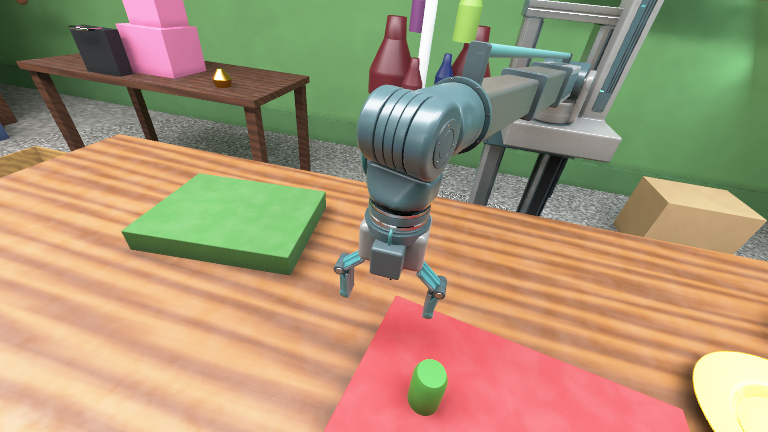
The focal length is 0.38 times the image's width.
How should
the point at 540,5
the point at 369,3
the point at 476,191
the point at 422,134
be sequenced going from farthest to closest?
the point at 369,3 → the point at 476,191 → the point at 540,5 → the point at 422,134

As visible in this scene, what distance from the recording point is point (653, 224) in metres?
1.904

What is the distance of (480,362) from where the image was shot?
42.9 cm

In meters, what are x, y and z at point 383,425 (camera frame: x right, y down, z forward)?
(-0.001, 0.240, 0.357)

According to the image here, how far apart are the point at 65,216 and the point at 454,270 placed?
2.898 feet

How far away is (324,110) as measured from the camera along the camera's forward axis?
2987 mm

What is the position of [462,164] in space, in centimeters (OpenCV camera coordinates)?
(73.1, -47.9, 290.3)

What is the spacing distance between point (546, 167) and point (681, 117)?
6.369 ft

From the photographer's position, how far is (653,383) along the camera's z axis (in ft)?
1.640

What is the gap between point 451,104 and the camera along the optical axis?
243 mm

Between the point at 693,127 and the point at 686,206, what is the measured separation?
3.347 feet

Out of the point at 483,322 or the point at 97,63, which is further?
the point at 97,63

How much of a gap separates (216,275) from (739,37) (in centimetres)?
325.9

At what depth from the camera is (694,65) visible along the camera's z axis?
85.02 inches

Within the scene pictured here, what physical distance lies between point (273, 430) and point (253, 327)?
167mm

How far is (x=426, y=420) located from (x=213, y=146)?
3047 millimetres

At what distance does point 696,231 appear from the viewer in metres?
1.866

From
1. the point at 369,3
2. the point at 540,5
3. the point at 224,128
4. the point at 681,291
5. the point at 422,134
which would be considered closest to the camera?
the point at 422,134

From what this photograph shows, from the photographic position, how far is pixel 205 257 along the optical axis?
622 millimetres

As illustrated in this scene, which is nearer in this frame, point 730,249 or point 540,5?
point 540,5

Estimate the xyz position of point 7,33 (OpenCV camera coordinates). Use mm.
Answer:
(-4064, -1970, 3366)

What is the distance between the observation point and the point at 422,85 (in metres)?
1.455

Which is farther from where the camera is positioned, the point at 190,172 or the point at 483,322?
the point at 190,172
